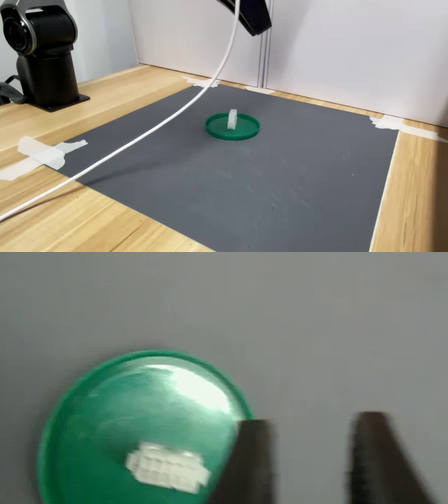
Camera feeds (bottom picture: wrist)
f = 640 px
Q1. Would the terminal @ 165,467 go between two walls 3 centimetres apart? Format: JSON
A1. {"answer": true}

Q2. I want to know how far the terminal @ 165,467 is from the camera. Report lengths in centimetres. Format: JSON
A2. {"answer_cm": 24.2}

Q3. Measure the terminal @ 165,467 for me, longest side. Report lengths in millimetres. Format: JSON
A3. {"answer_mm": 33}

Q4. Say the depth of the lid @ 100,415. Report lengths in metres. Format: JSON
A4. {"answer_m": 0.255}

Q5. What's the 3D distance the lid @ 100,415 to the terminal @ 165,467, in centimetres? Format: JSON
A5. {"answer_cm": 3.5}

